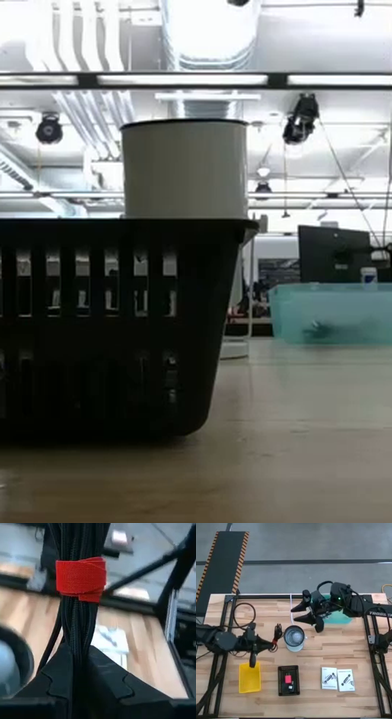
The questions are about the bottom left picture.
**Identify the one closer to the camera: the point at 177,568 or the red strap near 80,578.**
red strap near 80,578

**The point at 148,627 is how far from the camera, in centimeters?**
69.0

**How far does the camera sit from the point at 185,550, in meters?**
0.619

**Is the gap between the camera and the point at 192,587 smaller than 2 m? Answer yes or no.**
no

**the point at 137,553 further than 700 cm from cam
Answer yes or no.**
no

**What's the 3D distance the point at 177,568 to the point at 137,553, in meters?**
3.144

